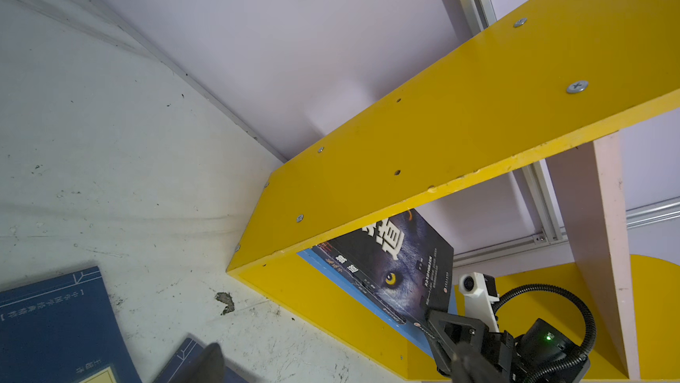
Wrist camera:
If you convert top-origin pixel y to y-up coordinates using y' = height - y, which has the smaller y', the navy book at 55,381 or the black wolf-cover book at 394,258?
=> the navy book
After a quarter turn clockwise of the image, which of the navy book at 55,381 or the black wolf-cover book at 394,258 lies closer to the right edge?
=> the black wolf-cover book
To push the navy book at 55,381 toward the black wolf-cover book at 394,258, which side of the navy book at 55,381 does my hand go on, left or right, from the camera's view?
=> left
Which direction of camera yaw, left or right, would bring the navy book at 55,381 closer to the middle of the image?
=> left
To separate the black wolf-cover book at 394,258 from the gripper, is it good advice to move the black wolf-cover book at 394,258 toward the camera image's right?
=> yes
